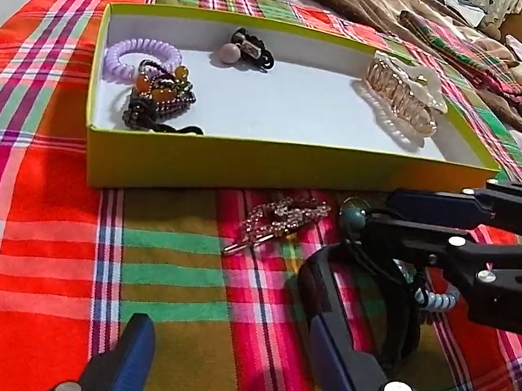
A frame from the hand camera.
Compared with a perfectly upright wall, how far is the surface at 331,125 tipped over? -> 88°
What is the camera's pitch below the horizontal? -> 44°
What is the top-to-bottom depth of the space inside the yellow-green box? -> 0.030 m
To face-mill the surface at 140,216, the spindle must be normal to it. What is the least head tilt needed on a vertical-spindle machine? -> 0°
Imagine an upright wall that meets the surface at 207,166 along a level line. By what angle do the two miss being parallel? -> 1°
